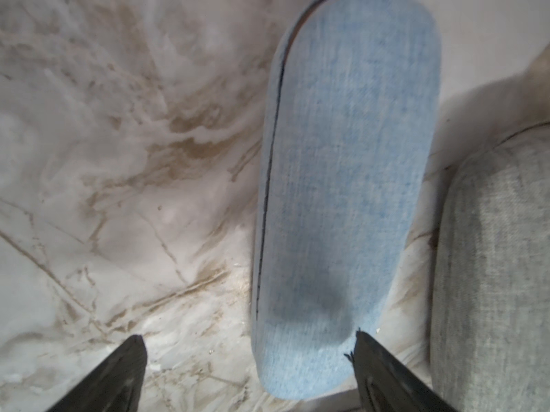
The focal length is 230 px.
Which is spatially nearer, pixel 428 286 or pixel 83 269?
pixel 83 269

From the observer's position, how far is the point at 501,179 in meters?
0.091

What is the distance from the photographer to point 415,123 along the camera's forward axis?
7.8 centimetres

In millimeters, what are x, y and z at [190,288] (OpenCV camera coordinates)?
(-45, 41, 118)

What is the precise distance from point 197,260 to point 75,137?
0.073 m

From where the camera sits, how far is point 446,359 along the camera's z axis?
12.5 centimetres

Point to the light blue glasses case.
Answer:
[344,179]

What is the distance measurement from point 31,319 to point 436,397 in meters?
0.180

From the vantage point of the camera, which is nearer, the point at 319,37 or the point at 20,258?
the point at 319,37

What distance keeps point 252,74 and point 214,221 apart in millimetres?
62

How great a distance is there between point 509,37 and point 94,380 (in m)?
0.190

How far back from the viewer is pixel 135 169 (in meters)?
0.096

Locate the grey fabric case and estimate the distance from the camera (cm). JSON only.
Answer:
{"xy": [508, 267], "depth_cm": 9.6}

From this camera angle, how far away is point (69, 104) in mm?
85

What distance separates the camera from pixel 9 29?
0.076m

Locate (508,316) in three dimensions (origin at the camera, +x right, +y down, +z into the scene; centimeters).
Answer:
(9.4, 4.2, 10.4)

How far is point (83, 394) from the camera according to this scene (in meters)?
0.058

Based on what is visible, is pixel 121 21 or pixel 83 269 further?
pixel 83 269

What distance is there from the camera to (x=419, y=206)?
0.404ft
